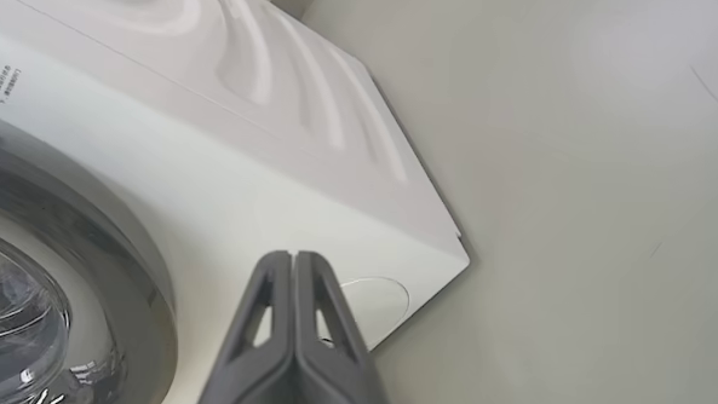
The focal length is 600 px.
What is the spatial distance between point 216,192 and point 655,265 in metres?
0.329

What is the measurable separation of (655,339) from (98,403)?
1.474 ft

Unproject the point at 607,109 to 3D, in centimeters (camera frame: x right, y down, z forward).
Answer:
(21.6, -8.2, 54.8)

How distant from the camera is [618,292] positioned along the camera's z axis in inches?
18.92

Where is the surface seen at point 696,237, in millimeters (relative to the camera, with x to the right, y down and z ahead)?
(237, 25, 452)

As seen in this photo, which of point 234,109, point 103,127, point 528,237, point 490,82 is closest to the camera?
point 103,127

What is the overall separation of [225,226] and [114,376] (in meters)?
0.162

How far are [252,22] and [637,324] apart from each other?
17.97 inches

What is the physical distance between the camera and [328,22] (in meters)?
1.045

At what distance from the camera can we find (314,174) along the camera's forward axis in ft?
1.534

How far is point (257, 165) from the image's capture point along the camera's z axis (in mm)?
428

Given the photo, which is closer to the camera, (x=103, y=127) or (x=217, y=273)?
(x=103, y=127)

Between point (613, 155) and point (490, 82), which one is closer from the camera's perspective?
point (613, 155)

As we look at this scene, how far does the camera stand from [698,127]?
47.9cm

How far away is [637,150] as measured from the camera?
0.510 metres

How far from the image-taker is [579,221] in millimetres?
528

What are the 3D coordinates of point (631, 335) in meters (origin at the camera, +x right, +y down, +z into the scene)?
(0.196, 0.097, 0.462)

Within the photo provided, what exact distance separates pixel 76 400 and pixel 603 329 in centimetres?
44.5

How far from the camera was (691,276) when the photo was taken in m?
0.445

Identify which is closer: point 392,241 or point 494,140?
point 392,241

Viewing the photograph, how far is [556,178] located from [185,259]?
0.337 metres

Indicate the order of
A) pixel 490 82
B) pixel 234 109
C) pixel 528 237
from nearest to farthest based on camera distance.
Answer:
pixel 234 109, pixel 528 237, pixel 490 82

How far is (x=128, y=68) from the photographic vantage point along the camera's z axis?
0.389m
